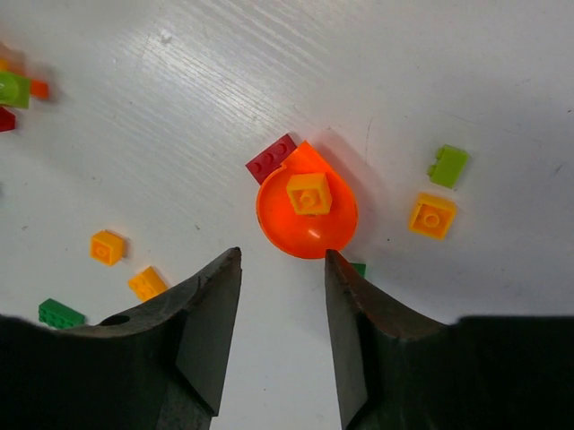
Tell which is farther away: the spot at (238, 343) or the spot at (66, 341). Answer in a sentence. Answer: Given the spot at (238, 343) and the spot at (66, 341), the farther one from the lens is the spot at (238, 343).
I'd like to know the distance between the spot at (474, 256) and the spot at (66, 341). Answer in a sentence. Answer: The vector from the spot at (474, 256) to the spot at (66, 341) has a length of 16.9 centimeters.
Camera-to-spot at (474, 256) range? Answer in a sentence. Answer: The distance between the lens and the spot at (474, 256) is 16.7 centimeters.
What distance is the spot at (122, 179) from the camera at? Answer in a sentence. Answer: The camera sees the spot at (122, 179) at a depth of 20.4 centimeters.
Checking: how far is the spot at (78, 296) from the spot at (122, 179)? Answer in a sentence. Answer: The spot at (78, 296) and the spot at (122, 179) sit about 11.3 centimeters from each other.
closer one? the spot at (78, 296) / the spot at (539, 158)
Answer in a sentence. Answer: The nearer to the camera, of the spot at (78, 296) and the spot at (539, 158), is the spot at (539, 158).
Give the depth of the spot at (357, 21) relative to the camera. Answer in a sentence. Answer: The spot at (357, 21) is at a depth of 14.1 centimeters.
